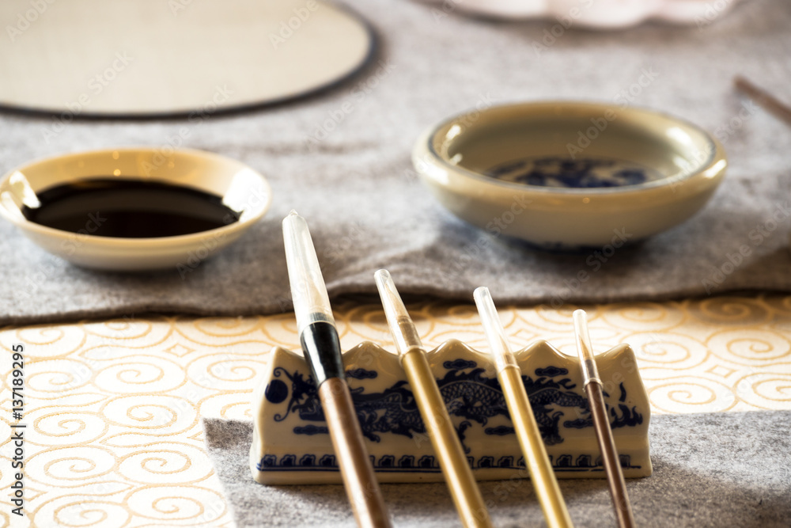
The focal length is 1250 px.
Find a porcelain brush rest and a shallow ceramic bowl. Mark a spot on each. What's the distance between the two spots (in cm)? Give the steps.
Porcelain brush rest: pixel (465, 403), depth ≈ 35.2 cm
Shallow ceramic bowl: pixel (569, 171), depth ≈ 51.5 cm
Offset in the image plane ≈ 9.3 cm
Depth offset = 51.5 - 35.2 = 16.3 cm
Distance = √(offset in the image plane² + depth offset²) = √(9.3² + 16.3²) = 18.8 cm
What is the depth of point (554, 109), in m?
0.526
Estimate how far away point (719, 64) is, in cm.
72.3
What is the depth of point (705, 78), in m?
0.699
